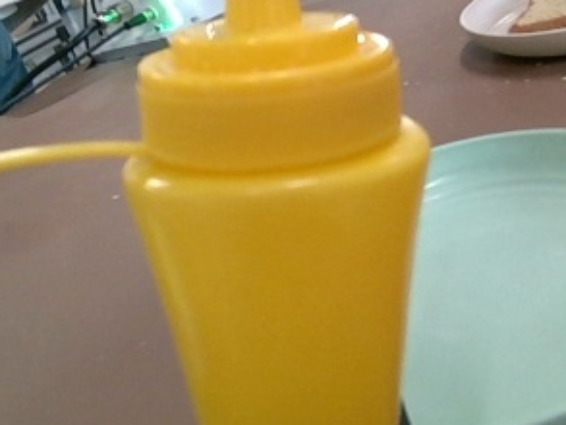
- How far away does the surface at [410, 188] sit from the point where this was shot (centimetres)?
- The camera is 9.7 centimetres from the surface at [410, 188].
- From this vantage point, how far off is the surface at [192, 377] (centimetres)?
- It's roughly 11.2 centimetres from the lens.
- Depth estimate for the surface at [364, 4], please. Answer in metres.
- About 0.860 metres from the camera.
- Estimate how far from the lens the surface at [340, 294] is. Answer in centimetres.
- About 9.9 centimetres from the camera.
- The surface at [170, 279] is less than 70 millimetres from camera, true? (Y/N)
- N
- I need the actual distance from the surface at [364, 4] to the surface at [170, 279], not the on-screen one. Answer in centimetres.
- roughly 80.5 centimetres
